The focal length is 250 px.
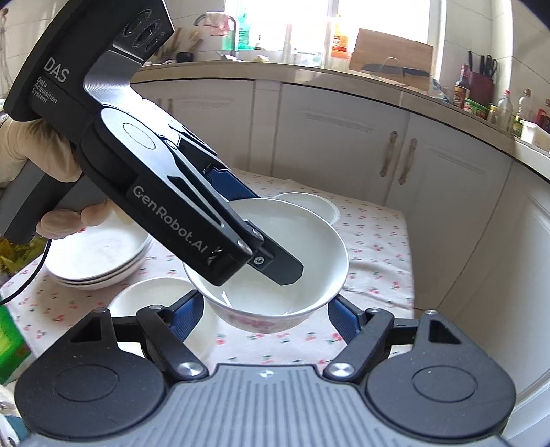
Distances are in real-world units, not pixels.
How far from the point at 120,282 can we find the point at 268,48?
129.9cm

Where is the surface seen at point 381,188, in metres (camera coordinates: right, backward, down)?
(0.354, -0.725, -0.145)

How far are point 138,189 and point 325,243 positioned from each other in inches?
4.91

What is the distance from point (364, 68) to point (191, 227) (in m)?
1.13

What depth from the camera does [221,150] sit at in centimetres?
86.6

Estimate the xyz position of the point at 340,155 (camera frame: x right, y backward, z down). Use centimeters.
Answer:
(22.2, -72.5, -24.0)

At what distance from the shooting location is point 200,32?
105.3 centimetres

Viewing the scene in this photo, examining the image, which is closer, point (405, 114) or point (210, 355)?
point (210, 355)

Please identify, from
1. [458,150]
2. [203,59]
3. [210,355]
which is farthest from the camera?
[203,59]

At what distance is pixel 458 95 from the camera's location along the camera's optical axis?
72.5 centimetres

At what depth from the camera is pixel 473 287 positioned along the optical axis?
0.62 metres

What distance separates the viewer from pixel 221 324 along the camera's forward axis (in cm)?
27.2

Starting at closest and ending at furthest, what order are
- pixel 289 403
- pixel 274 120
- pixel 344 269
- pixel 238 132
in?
pixel 289 403 < pixel 344 269 < pixel 274 120 < pixel 238 132

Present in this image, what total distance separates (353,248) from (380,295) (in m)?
0.11

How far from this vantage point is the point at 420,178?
65.0cm

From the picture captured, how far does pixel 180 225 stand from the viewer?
0.09 m

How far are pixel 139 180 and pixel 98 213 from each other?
74mm

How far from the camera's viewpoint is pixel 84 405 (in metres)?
0.04

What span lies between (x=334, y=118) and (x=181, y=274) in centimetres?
60.6

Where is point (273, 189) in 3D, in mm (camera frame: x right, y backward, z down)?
(15, -571, -103)

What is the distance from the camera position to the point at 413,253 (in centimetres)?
78.0

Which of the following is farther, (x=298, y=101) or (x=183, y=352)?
(x=298, y=101)

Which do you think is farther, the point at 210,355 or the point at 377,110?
the point at 377,110
